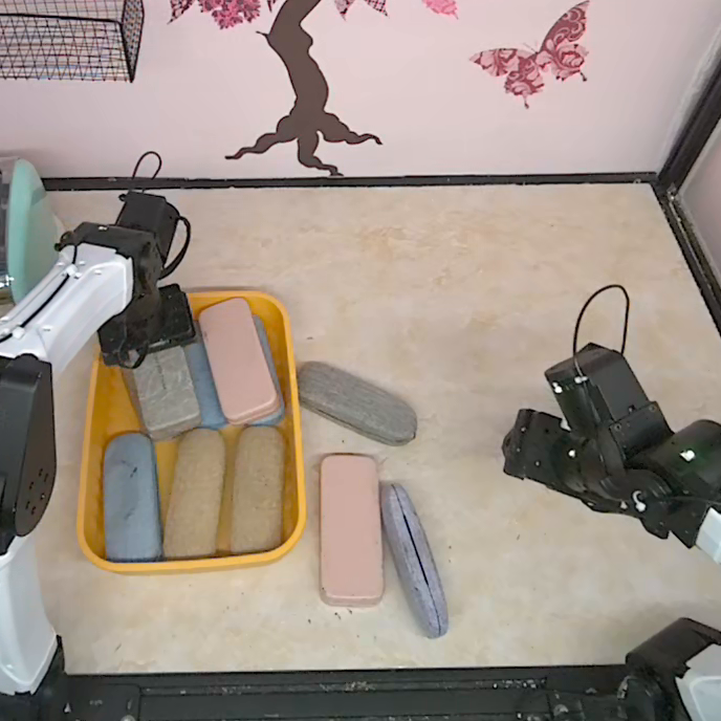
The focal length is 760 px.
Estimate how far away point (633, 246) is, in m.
1.166
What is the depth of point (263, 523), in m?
0.847
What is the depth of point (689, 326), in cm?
106.9
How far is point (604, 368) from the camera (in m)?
0.620
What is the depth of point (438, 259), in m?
1.143
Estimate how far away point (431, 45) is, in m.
1.106
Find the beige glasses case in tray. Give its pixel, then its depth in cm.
(255, 492), 86.8 cm
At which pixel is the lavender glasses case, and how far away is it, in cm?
(409, 542), 81.2 cm
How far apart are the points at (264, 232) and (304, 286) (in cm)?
12.1
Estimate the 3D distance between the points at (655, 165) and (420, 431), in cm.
65.8
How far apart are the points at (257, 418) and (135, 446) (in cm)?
15.0
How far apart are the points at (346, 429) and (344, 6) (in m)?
0.572
